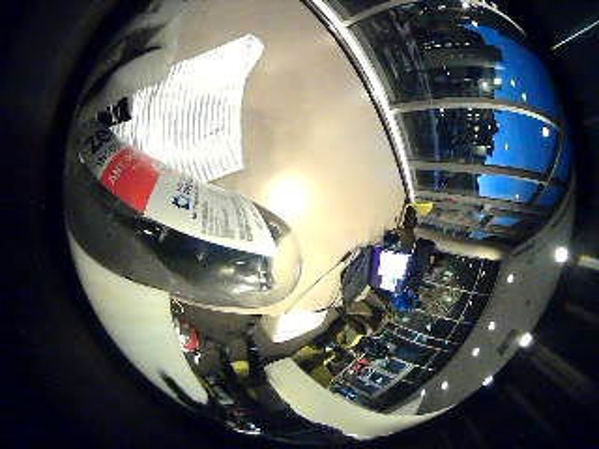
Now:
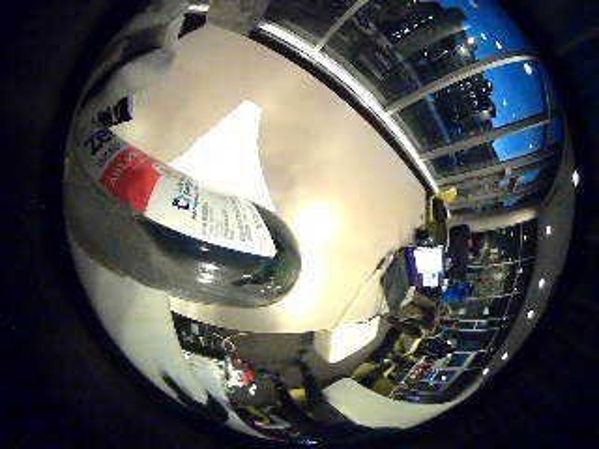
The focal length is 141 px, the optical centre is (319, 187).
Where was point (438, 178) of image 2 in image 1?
[417, 189]
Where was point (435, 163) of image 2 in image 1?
[419, 174]
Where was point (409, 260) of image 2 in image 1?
[373, 260]
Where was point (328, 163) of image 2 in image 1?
[321, 134]
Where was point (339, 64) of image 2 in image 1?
[362, 47]
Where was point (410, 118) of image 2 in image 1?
[411, 124]
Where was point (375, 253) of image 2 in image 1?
[343, 244]
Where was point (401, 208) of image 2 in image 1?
[379, 206]
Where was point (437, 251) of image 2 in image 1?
[403, 259]
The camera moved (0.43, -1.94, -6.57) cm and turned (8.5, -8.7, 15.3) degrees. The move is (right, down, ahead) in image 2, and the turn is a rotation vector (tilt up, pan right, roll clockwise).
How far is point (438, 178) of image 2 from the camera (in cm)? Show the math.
In image 1: (417, 189)
Lens distortion: too large to triangulate
Depth by eye: about 297.1 cm
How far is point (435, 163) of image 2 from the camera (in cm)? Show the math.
In image 1: (419, 174)
Lens distortion: too large to triangulate
Depth by eye: about 299.5 cm
